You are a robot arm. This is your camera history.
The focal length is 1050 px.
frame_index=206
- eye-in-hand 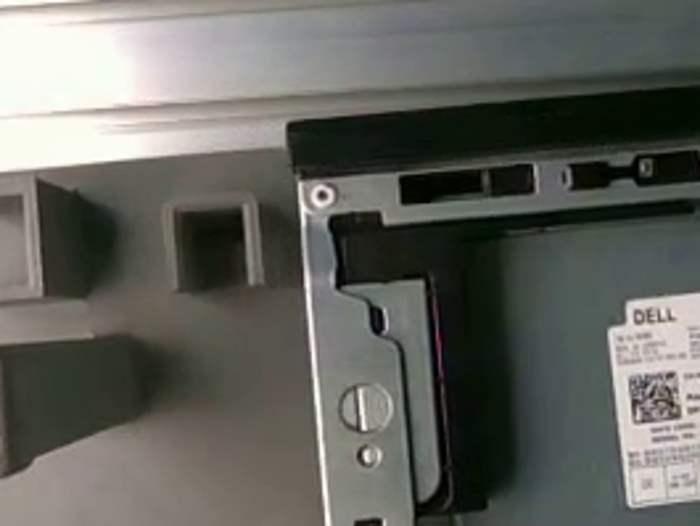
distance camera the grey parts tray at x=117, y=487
~37 centimeters
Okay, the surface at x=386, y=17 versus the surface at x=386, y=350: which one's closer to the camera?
The surface at x=386, y=350
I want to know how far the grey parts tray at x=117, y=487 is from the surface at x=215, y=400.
~5 centimeters
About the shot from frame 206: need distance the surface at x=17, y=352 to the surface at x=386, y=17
~19 centimeters
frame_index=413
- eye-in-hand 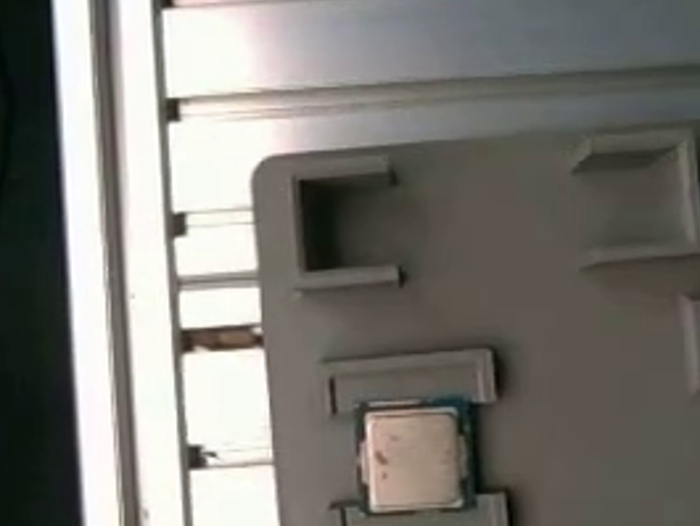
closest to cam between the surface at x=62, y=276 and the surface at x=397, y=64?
The surface at x=397, y=64
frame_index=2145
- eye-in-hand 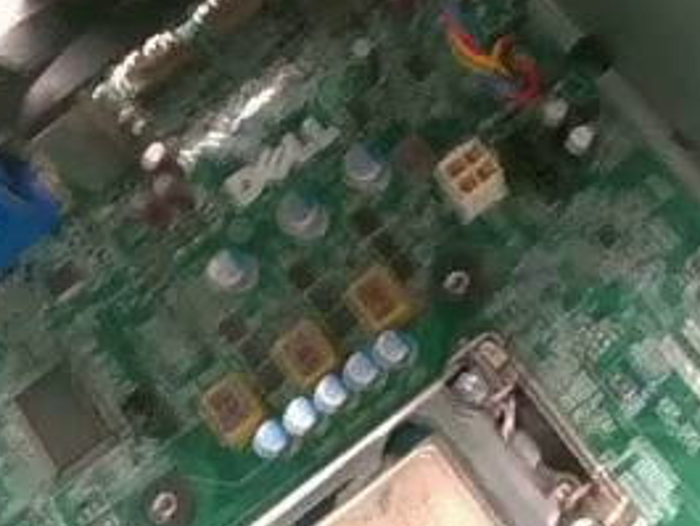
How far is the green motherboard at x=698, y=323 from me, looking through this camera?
~20 centimeters
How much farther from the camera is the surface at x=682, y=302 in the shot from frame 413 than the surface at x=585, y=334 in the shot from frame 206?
13 centimeters
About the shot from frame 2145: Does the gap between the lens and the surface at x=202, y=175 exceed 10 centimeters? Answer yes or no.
Yes
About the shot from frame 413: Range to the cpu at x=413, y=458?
~34 centimeters
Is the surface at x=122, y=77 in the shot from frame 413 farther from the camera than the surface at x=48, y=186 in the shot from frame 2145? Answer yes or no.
Yes
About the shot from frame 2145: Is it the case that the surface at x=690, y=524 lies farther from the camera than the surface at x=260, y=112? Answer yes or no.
No
